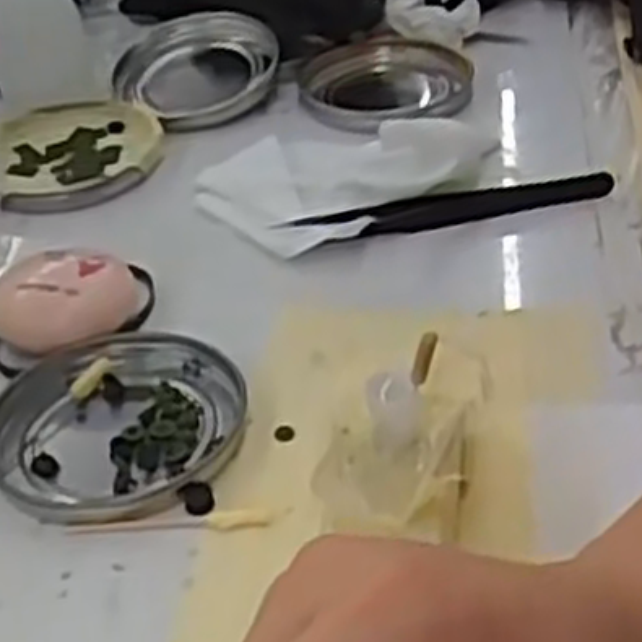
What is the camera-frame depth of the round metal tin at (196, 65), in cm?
57.8
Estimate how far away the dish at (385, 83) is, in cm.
57.0
